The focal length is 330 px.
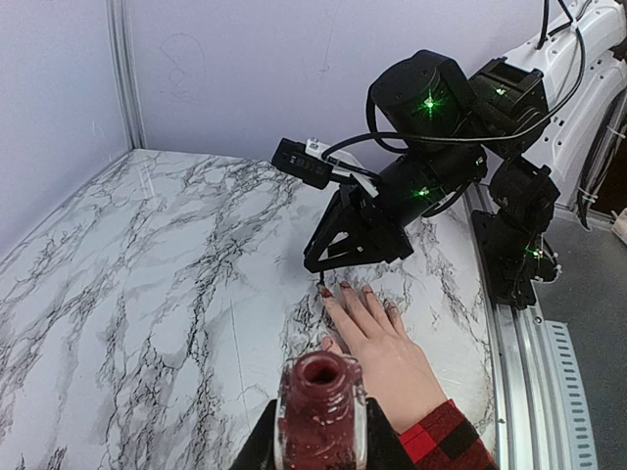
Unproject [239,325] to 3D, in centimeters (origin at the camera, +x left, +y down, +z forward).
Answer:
(8.4, 8.8, 33.3)

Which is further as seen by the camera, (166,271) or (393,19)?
(393,19)

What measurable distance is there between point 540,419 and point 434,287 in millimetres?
202

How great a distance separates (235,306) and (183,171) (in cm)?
34.6

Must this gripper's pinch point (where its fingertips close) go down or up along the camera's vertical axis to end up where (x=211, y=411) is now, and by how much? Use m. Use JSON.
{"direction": "down", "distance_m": 0.099}

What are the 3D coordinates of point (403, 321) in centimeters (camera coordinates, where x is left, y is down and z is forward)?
(-8.8, 8.5, 33.6)

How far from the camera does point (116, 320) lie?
32.0cm

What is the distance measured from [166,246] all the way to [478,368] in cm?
41.3

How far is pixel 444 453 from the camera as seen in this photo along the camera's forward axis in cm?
19.4

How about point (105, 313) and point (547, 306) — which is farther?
point (547, 306)

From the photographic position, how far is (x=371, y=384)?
0.259 metres

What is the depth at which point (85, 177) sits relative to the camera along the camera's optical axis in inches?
22.03

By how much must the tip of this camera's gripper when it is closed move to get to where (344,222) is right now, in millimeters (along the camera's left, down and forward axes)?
(-22, -70, 206)

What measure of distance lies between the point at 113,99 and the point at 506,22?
2.607ft

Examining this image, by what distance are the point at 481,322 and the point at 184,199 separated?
0.467 m

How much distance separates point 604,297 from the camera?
1.243 feet

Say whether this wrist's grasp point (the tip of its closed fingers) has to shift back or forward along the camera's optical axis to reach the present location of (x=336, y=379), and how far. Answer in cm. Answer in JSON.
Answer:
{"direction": "back", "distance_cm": 2.7}

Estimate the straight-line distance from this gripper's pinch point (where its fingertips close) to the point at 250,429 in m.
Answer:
0.199

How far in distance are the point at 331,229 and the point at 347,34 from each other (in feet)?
1.291

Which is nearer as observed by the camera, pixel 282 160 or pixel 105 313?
pixel 282 160

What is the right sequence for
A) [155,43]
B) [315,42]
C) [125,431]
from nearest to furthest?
[125,431] → [315,42] → [155,43]

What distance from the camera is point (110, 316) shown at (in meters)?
0.323

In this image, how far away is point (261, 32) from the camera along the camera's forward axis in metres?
0.514

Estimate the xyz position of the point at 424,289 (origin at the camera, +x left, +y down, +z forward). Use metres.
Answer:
(-0.127, 0.058, 0.383)

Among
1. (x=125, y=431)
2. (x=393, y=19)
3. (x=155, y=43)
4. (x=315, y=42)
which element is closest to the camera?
(x=125, y=431)

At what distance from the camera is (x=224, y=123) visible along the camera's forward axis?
644 millimetres

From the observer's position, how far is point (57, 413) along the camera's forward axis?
224 millimetres
